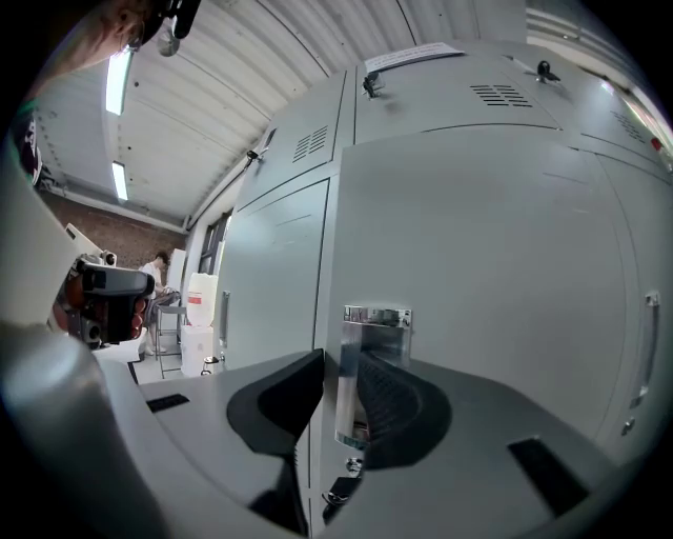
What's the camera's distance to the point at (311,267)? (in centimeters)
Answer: 16 cm.
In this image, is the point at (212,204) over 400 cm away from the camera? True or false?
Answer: False.
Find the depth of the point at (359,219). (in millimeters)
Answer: 141 mm.
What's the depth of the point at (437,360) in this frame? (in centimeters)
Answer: 10 cm.
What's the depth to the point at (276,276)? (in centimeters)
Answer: 19 cm.
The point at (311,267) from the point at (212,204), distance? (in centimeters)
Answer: 321 cm.
